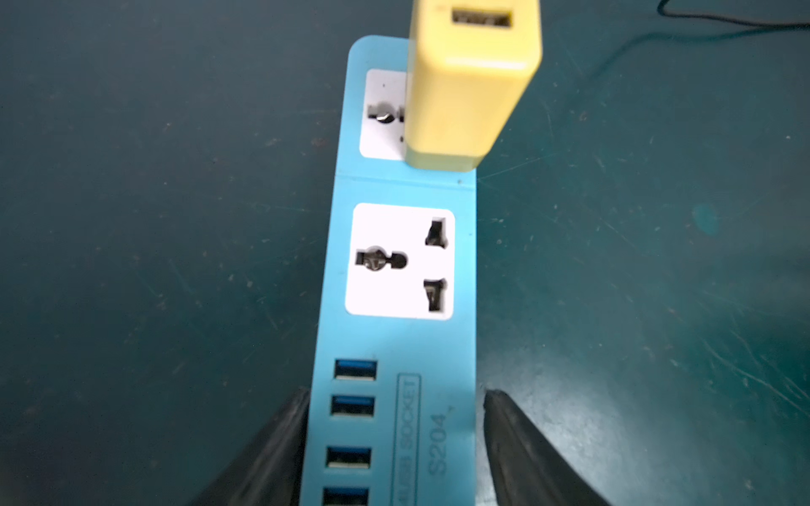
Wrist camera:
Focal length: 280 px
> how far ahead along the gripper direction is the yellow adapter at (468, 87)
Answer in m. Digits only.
0.009
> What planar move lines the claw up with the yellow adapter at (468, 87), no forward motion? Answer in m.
right 0.015, then up 0.089
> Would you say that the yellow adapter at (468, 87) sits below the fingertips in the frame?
no
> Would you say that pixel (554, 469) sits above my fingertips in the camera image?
no
